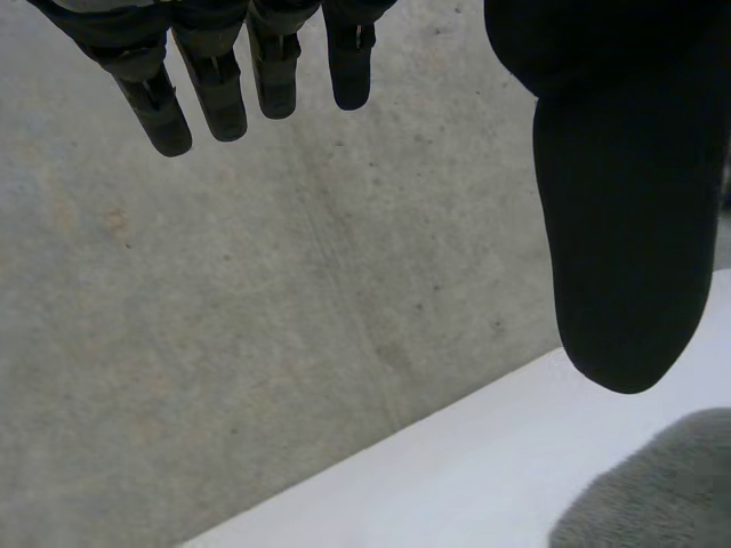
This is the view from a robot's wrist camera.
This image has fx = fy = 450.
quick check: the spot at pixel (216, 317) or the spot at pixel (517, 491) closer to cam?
The spot at pixel (517, 491)

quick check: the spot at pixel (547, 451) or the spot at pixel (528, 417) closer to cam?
The spot at pixel (547, 451)

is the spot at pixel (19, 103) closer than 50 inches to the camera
Yes

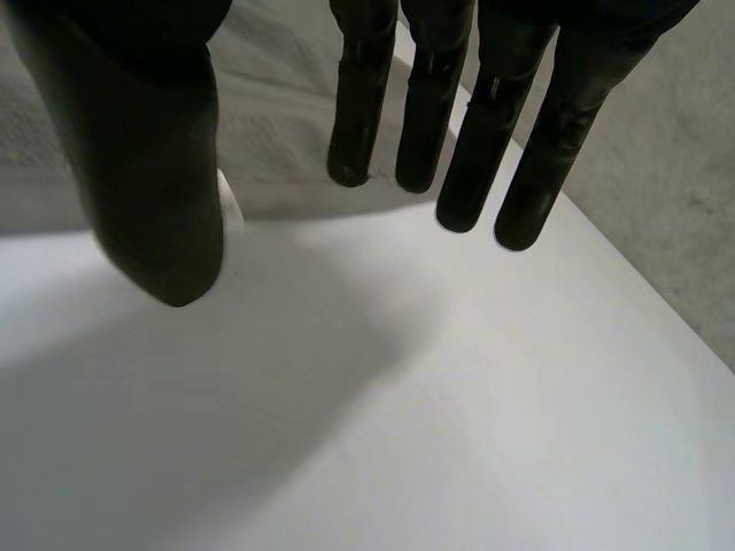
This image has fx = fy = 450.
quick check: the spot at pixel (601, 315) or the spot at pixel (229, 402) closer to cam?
The spot at pixel (229, 402)

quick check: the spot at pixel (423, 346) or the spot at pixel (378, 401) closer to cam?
The spot at pixel (378, 401)

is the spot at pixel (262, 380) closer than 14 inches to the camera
Yes

